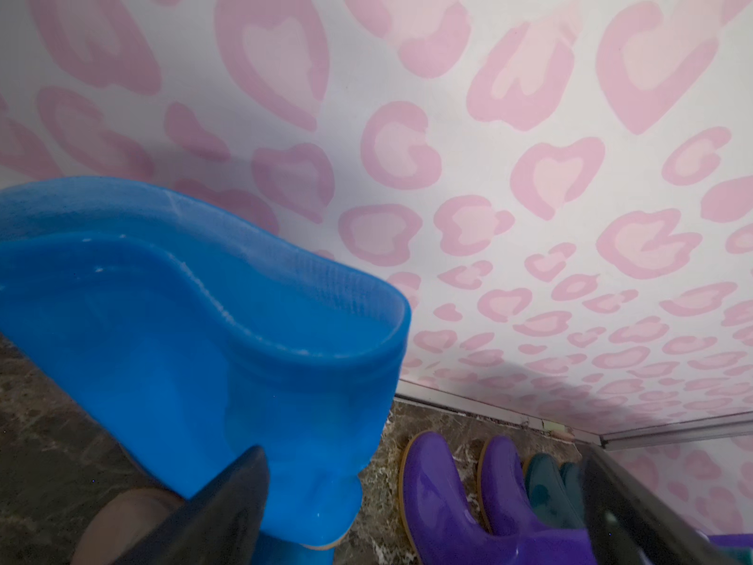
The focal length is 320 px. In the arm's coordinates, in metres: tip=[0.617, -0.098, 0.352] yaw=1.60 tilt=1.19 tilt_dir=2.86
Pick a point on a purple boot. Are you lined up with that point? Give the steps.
Purple boot: at (449, 539)
Spot straight below the gripper: (286, 490)
Error right in the picture ~ 0.241 m
Error up in the picture ~ -0.030 m
Picture right, in the arm's axes = (cos(yaw), sin(yaw)) = (cos(1.60), sin(1.60)) = (-0.029, 1.000)
Picture up, in the arm's axes = (-sin(yaw), cos(yaw)) = (-1.000, -0.029)
Move = error right * picture right + error up * picture up = 0.241 * (-0.029, 1.000) + (-0.030) * (-1.000, -0.029) = (0.023, 0.242) m
New position = tip + move = (0.617, -0.098) + (0.023, 0.242) = (0.640, 0.144) m
Distance to move = sqrt(0.023**2 + 0.242**2) = 0.243 m
Lined up (within 0.02 m)? 0.243 >= 0.02, so no
